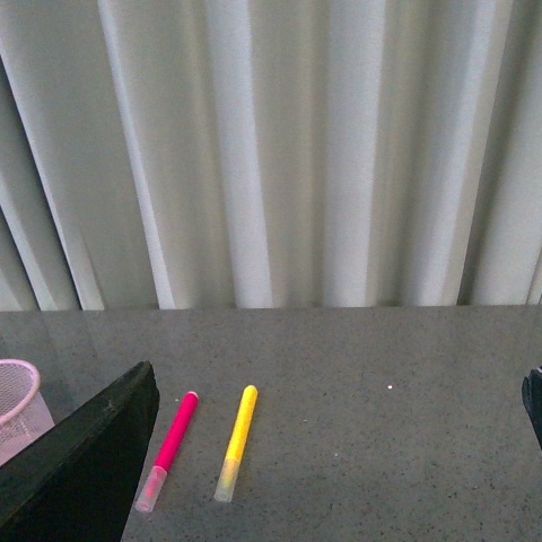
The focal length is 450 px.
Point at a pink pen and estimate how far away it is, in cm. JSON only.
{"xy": [150, 491], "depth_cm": 38.9}
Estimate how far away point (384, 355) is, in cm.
55.9
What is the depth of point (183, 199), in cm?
61.6
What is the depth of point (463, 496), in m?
0.384
